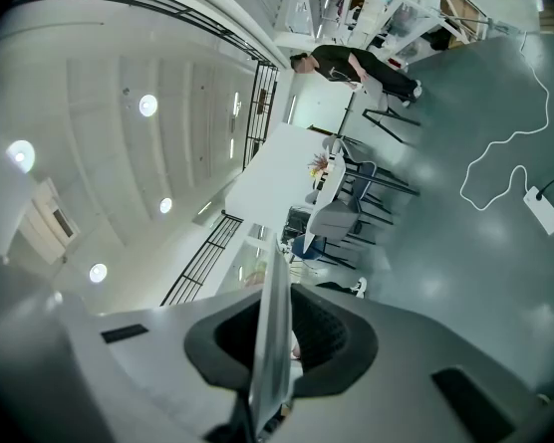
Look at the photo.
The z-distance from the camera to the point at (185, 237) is 5538 mm.
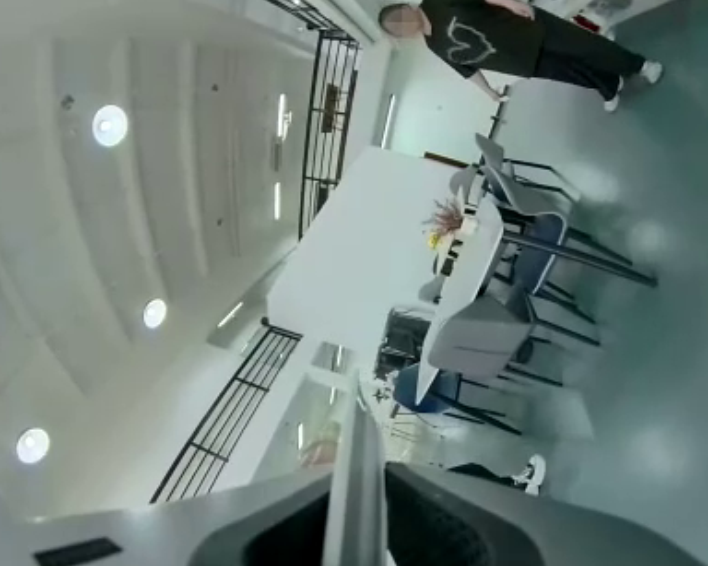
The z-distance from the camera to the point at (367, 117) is 4956 mm.
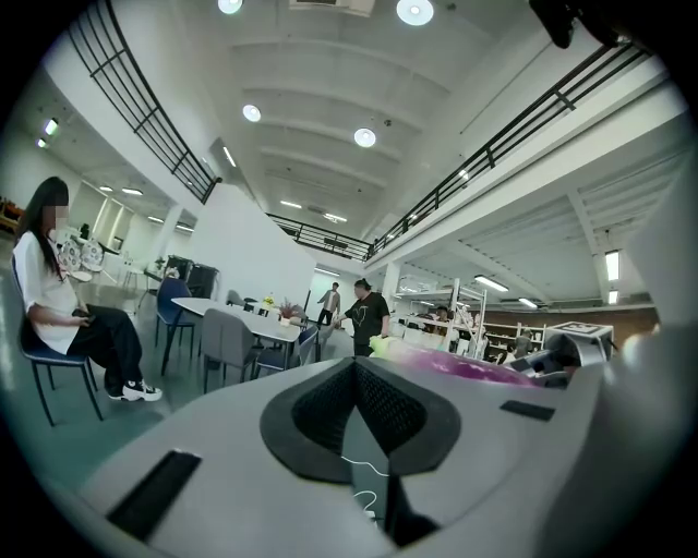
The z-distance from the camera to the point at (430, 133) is 3732 mm.
